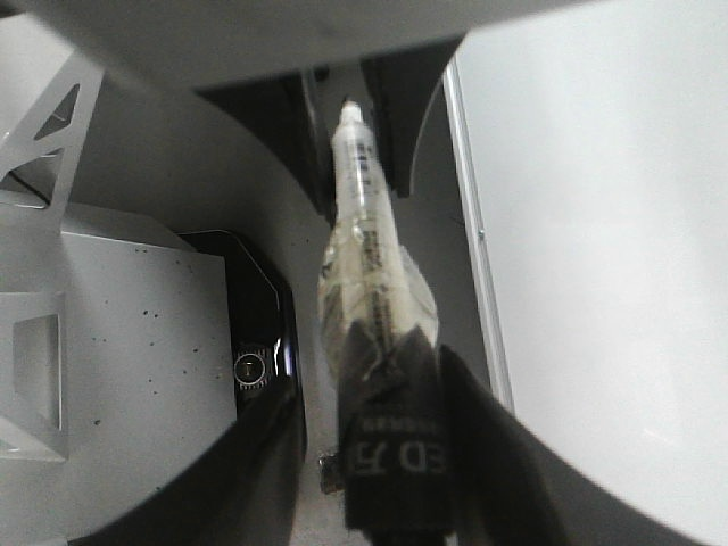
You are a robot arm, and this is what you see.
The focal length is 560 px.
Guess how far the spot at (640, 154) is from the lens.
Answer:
33.3 centimeters.
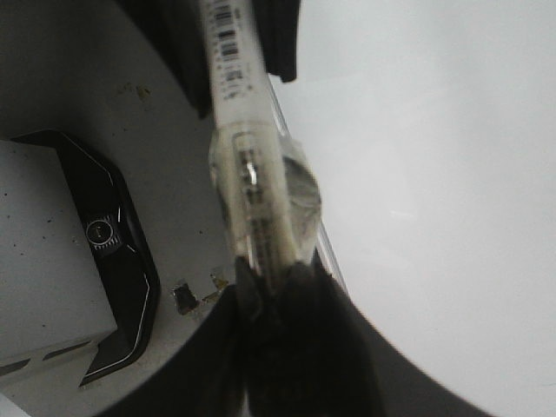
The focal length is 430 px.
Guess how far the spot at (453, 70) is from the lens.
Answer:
31.4 centimeters.
